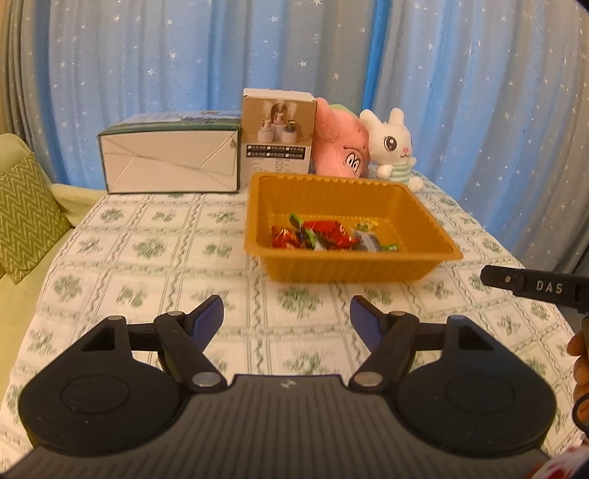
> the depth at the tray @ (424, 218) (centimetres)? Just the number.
39.2
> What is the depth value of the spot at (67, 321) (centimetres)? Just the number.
23.1
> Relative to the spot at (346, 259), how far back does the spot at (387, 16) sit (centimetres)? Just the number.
21.8
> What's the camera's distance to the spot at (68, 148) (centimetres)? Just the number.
83.1
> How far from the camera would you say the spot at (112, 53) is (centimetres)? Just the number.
61.7
